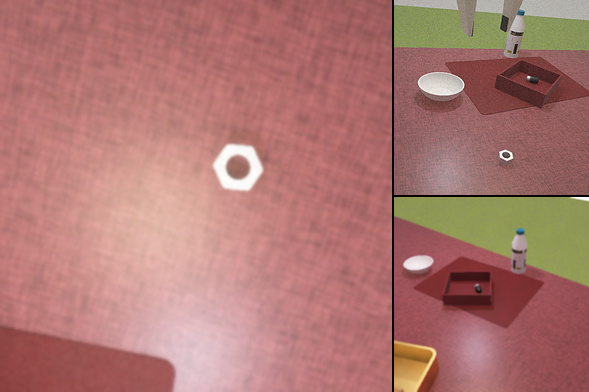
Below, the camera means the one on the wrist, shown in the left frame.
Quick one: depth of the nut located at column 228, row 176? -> 36.4 centimetres.
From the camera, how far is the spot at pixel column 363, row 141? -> 35.9 centimetres.
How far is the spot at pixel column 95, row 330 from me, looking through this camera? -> 40.3 centimetres.
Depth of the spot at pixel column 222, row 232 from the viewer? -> 38.1 centimetres.
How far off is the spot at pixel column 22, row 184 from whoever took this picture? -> 39.7 centimetres.
